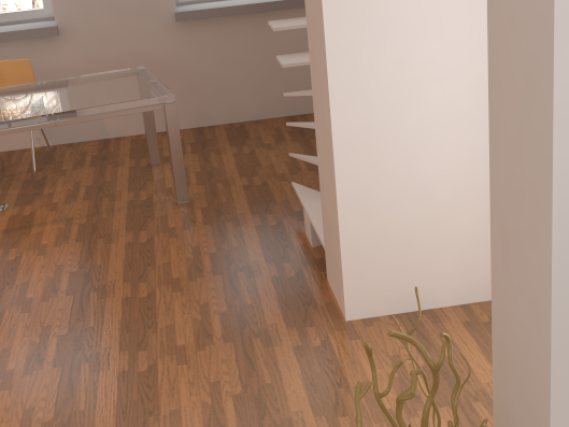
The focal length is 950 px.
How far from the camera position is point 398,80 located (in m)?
4.21

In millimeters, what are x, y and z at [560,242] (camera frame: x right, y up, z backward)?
(524, -55, -1819)

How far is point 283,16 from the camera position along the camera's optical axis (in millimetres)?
7996

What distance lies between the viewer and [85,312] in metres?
4.93

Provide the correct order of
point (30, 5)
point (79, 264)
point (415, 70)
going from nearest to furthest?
point (415, 70) → point (79, 264) → point (30, 5)

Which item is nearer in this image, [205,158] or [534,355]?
[534,355]

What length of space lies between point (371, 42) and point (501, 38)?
223 cm

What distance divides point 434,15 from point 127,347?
2.08 meters

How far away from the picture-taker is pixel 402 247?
177 inches

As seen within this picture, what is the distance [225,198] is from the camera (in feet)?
21.0

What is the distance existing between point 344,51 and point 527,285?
2328mm

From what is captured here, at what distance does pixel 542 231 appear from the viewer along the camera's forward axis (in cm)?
186

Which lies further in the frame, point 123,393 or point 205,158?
point 205,158

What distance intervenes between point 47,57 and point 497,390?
20.7 ft

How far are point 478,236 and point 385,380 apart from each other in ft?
2.99

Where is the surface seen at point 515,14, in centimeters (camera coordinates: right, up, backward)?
(45, 38, -185)

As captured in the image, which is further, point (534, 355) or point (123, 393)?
point (123, 393)

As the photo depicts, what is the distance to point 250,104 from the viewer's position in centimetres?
821

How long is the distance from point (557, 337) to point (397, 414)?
1.22ft

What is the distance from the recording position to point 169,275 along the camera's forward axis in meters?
5.27

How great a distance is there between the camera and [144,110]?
6118 millimetres

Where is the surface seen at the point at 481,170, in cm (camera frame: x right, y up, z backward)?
(91, 20, -441)

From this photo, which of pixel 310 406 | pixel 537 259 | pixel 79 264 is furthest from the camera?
pixel 79 264
